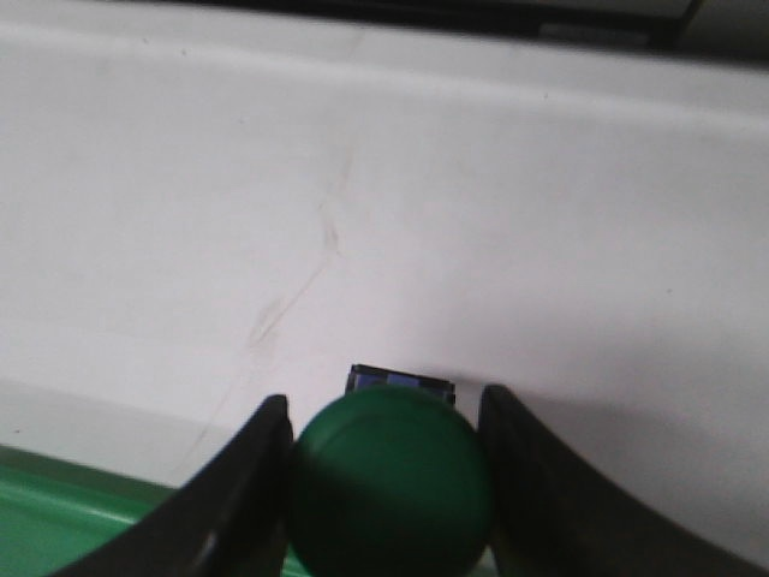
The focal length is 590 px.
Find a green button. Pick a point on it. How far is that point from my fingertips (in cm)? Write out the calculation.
Where the fingertips would meet: at (395, 437), depth ≈ 11.7 cm
Green button: at (391, 498), depth ≈ 9.6 cm
Ahead = object depth - fingertip depth = 9.6 - 11.7 = -2.1 cm
Right of the fingertips ≈ -0.1 cm
Down from the fingertips ≈ 0.4 cm
Total distance = √(ahead² + right² + down²) = √((-2.1)² + (-0.1)² + 0.4²) = 2.1 cm
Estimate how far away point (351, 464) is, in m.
0.098
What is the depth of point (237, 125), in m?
0.242
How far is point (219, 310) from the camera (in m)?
0.229
